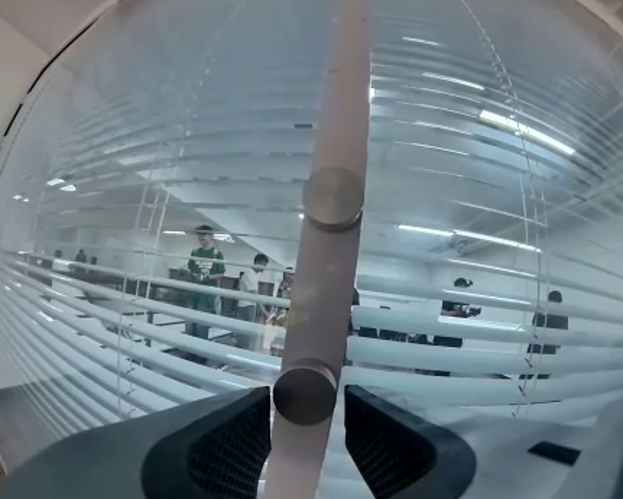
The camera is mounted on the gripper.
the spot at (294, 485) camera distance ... 3.7 in
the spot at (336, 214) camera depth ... 4.6 in
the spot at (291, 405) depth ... 3.6 in
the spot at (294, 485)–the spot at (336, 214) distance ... 6.9 in
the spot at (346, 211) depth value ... 4.6 in
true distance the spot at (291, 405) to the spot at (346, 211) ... 4.2 in
